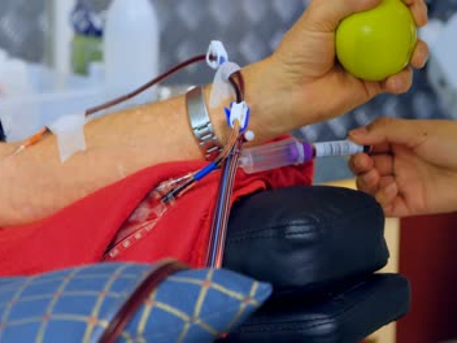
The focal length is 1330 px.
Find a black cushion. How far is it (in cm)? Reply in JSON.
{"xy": [305, 238], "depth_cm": 101.0}
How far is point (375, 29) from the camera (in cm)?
107.0
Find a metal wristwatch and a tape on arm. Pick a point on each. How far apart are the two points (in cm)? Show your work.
Metal wristwatch: at (201, 124), depth ≈ 117.0 cm
Tape on arm: at (69, 134), depth ≈ 123.3 cm
Difference in the image plane ≈ 12.3 cm
Depth difference = 123.3 - 117.0 = 6.3 cm
Distance = sqrt(difference in the image plane^2 + depth difference^2) = sqrt(12.3^2 + 6.3^2) = 13.8 cm
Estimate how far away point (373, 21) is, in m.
1.070
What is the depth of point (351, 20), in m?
1.078
